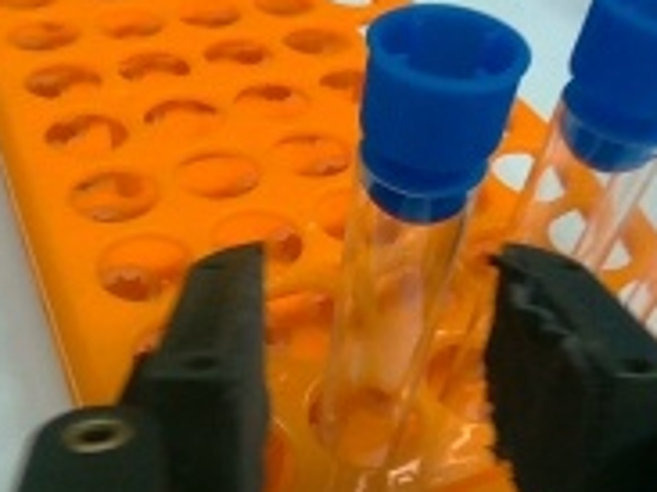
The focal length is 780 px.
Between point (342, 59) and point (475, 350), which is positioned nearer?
point (475, 350)

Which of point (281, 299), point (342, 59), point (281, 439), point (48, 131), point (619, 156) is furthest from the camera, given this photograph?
point (342, 59)

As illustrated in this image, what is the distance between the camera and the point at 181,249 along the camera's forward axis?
15.3cm

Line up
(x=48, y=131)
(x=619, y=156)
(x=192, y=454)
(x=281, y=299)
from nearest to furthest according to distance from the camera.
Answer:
(x=192, y=454), (x=619, y=156), (x=281, y=299), (x=48, y=131)

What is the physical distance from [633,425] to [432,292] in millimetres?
27

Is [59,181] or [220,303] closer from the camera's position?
[220,303]

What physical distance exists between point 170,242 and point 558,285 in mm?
88

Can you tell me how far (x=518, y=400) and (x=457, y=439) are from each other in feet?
0.135

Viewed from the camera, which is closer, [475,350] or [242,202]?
[475,350]

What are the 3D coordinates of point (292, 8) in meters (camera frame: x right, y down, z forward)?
(-0.011, -0.070, 0.235)

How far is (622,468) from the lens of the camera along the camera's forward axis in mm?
72

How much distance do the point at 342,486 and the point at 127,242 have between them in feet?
0.214

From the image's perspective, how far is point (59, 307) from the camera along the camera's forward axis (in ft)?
0.458

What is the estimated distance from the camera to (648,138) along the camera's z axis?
9.1cm

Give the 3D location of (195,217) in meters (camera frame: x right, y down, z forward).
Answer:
(-0.027, -0.006, 0.158)

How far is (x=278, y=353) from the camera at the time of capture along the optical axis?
13.6 centimetres

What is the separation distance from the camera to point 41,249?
15.0 centimetres

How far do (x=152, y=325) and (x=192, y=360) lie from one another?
6.5 centimetres

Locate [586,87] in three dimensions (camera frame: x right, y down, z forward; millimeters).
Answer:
(29, -18, 91)

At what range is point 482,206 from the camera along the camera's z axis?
170mm

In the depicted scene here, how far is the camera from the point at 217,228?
0.158 m

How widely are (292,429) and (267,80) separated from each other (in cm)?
10.2

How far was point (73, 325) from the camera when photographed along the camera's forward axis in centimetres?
13.6
